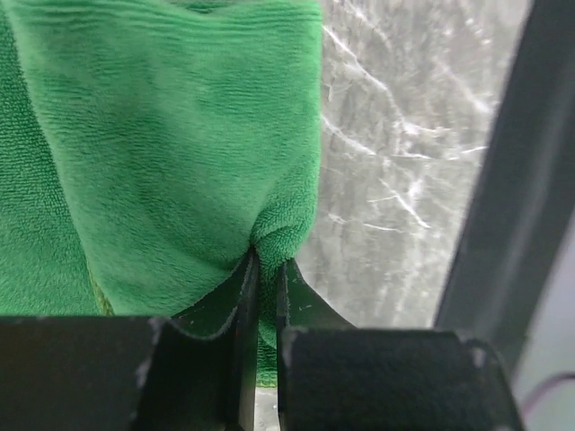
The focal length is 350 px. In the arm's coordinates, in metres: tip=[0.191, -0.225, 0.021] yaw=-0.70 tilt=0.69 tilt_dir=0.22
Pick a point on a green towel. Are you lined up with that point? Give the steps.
Green towel: pixel (160, 126)
Spot straight below the gripper: (257, 244)
Error right in the image ≈ -0.041 m
Error up in the image ≈ 0.058 m
Image right, in the arm's axes = (cos(yaw), sin(yaw)) = (cos(-0.70), sin(-0.70)) = (0.765, -0.644)
Image up, in the arm's axes = (-sin(yaw), cos(yaw)) = (0.644, 0.765)
Move = error right · image right + error up · image up = -0.041 · (0.765, -0.644) + 0.058 · (0.644, 0.765) = (0.006, 0.071) m
Goal = tip + move = (0.191, -0.225) + (0.006, 0.071) = (0.197, -0.154) m
Distance to move = √(0.006² + 0.071²) = 0.071 m
Lined up (within 0.02 m)? 0.071 ≥ 0.02, so no
